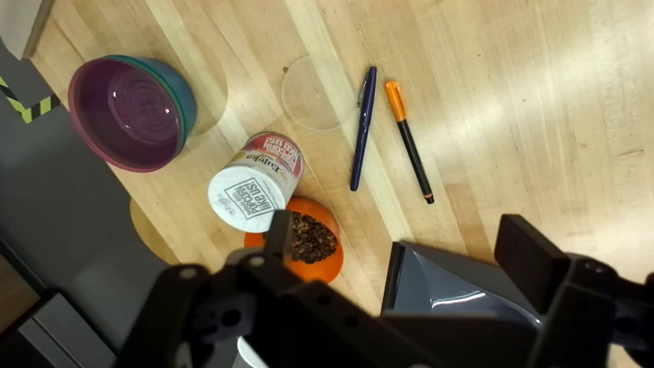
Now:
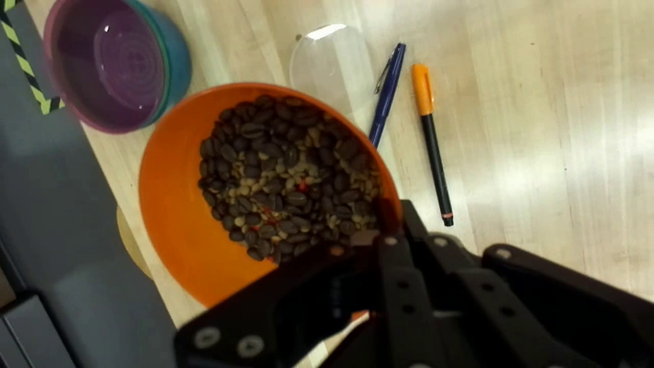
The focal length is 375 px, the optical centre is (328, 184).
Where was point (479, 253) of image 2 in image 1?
[457, 220]
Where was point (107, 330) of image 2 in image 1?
[135, 314]
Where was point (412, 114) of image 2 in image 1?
[390, 120]
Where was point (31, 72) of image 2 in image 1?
[5, 84]
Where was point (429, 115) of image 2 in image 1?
[403, 121]
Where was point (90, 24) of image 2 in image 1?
[102, 83]
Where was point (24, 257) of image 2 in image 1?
[40, 262]
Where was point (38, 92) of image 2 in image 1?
[15, 102]
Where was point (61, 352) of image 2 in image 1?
[97, 340]
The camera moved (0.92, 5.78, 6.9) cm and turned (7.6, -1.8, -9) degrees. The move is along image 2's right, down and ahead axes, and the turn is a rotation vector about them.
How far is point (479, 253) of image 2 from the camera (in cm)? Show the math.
In image 1: (457, 220)
Lens distortion: small
With the camera's turn undone = (457, 220) rotated by (-7.6, 1.8, 9) degrees = (462, 293)
Parallax in y = 293 - 253 = 40 px
Pixels from centre = 293 - 184 = 109 px
Depth = (focal length * move down - pixels from centre * move ahead) / parallax = (375 * 5.78 - 109 * 6.9) / 40 = (2167.5 - 752.1) / 40 = 1415.4 / 40 = 35.4 cm
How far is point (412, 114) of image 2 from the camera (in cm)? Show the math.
In image 1: (390, 120)
Lens distortion: small
With the camera's turn undone = (390, 120) rotated by (-7.6, 1.8, 9) degrees = (407, 181)
Parallax in y = 181 - 114 = 67 px
Pixels from centre = 181 - 184 = -3 px
Depth = (focal length * move down - pixels from centre * move ahead) / parallax = (375 * 5.78 - (-3) * 6.9) / 67 = (2167.5 - (-20.7)) / 67 = 2188.2 / 67 = 32.7 cm
